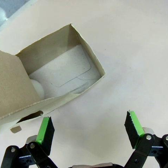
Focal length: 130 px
pixel 148,70 depth estimate = 22.7 cm
range the carrier at pixel 50,75 to pixel 48,86 = 2.3 cm
camera depth of pixel 0,16 = 27.6 cm
camera range to the carrier at pixel 50,75 = 25.1 cm
measured distance pixel 148,70 to pixel 36,68 = 22.5 cm
camera-to-pixel 89,140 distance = 23.2 cm
